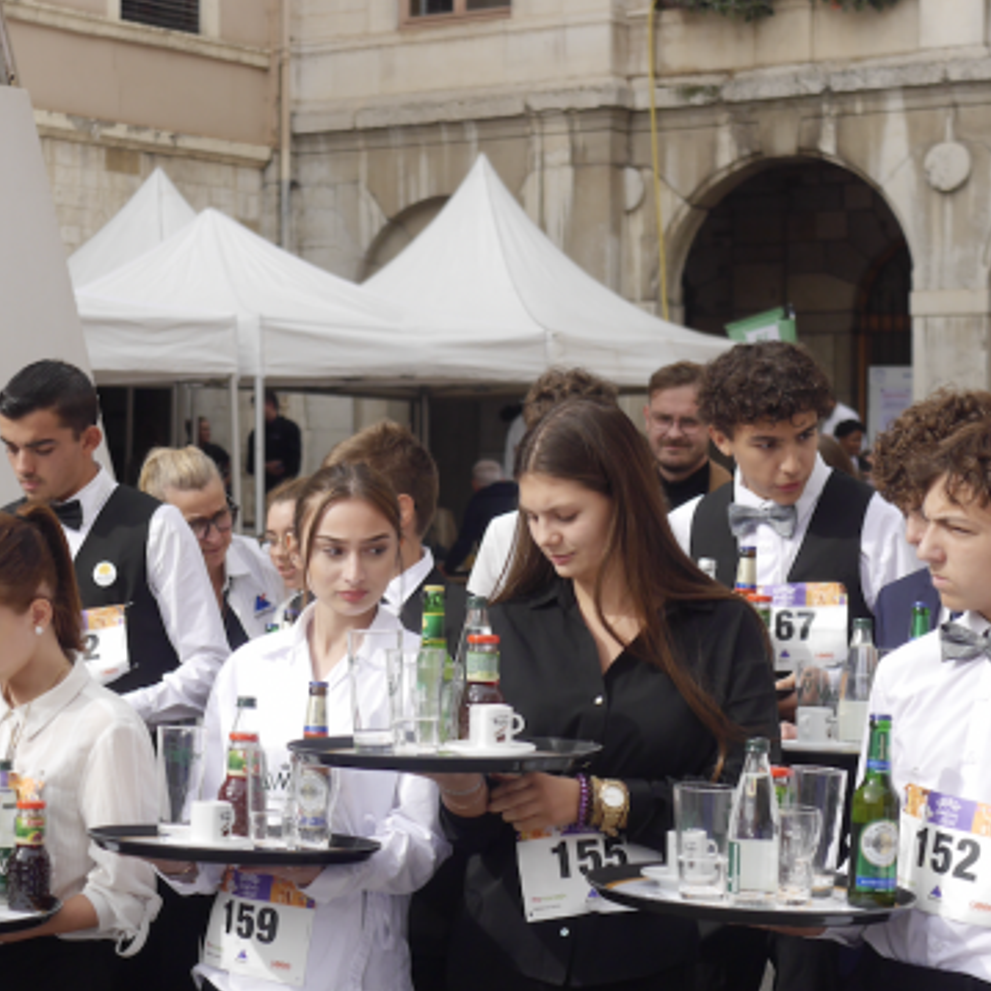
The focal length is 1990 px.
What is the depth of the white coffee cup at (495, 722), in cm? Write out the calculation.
Edge pixels: (468, 724), (524, 724)
Actual span ~ 9.5 cm
Span in pixels = 524 - 468 = 56 px
Distance from the camera = focal length * actual span / span in pixels = 1990 * 9.5 / 56 = 337.6 cm
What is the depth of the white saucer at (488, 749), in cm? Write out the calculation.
Edge pixels: (441, 747), (536, 749)
Actual span ~ 15.7 cm
Span in pixels = sqrt((536 - 441)**2 + (749 - 747)**2) = 95 px
Distance from the camera = focal length * actual span / span in pixels = 1990 * 15.7 / 95 = 328.9 cm
